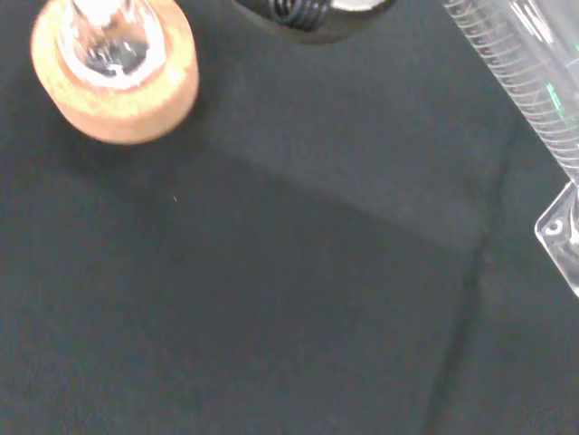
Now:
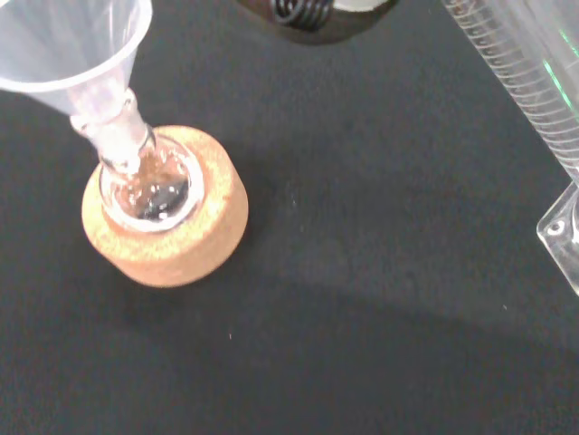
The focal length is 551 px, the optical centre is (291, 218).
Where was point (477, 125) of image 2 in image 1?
[413, 44]
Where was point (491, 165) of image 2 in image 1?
[418, 84]
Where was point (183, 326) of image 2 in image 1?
[127, 181]
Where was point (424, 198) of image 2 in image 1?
[358, 103]
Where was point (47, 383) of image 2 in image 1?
out of view
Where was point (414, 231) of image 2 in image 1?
[345, 131]
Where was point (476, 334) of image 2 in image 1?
[379, 224]
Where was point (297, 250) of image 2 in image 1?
[240, 129]
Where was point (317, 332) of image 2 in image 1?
[251, 204]
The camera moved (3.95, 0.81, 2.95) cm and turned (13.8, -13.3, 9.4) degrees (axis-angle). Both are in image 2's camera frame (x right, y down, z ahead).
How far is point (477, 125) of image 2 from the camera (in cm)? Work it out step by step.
Match in image 1: (413, 44)
Lens distortion: small
Without the rotation = (413, 44) rotated by (-13.8, 13.3, -9.4) degrees = (526, 146)
Parallax in x = 526 − 477 = 49 px
Pixels from centre = 526 − 291 = 235 px
Depth = (focal length × move right − pixels from centre × move ahead) ÷ parallax = (551 × 3.95 − 235 × 2.95) ÷ 49 = (2176.45 − 693.25) ÷ 49 = 1483.2 ÷ 49 = 30.3 cm
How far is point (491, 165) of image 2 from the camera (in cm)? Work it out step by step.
Match in image 1: (418, 84)
Lens distortion: small
Without the rotation = (418, 84) rotated by (-13.8, 13.3, -9.4) degrees = (541, 184)
Parallax in x = 541 − 491 = 50 px
Pixels from centre = 541 − 291 = 250 px
Depth = (focal length × move right − pixels from centre × move ahead) ÷ parallax = (551 × 3.95 − 250 × 2.95) ÷ 50 = (2176.45 − 737.5) ÷ 50 = 1438.95 ÷ 50 = 28.8 cm
